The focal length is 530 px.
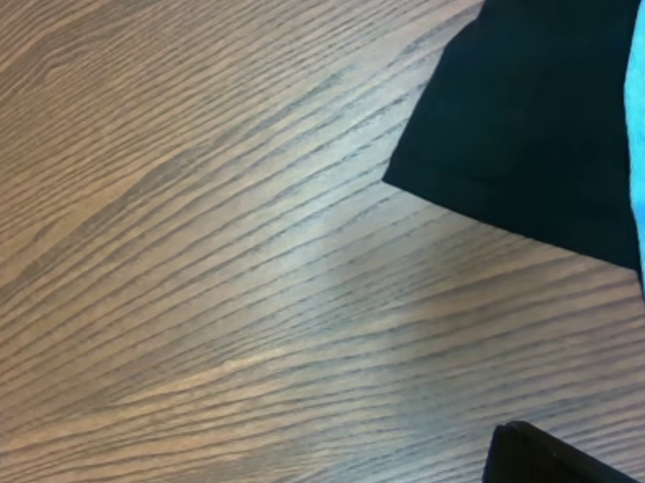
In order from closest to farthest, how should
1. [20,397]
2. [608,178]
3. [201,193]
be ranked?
[608,178], [201,193], [20,397]

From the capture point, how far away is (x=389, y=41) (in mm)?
269

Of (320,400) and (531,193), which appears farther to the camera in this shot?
(320,400)

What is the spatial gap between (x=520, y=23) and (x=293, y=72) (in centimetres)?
10.6

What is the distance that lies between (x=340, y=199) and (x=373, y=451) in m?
0.136

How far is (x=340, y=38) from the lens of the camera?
273 mm

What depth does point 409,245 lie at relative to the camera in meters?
0.277

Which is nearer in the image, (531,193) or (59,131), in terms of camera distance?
(531,193)

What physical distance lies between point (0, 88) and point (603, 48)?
1.061 ft

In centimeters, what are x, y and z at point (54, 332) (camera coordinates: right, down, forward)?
(-17.2, 5.8, 31.7)

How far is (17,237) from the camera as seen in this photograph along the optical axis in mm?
315

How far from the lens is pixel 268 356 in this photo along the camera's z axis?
29.5 centimetres

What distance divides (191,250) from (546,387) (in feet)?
0.639

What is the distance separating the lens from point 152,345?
30.7cm

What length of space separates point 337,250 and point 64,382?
197 millimetres

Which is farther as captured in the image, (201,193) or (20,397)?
(20,397)

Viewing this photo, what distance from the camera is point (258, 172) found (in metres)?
0.286

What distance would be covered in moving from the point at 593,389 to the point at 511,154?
118 millimetres

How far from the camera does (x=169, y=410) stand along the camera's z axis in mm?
309

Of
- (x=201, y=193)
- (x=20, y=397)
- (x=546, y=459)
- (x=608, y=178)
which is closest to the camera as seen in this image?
(x=546, y=459)

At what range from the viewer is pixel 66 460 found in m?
0.326

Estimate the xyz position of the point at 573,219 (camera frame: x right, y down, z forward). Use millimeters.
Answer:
(113, -10, 262)

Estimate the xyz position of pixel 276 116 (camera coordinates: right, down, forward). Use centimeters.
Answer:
(-2.5, -6.6, 28.2)
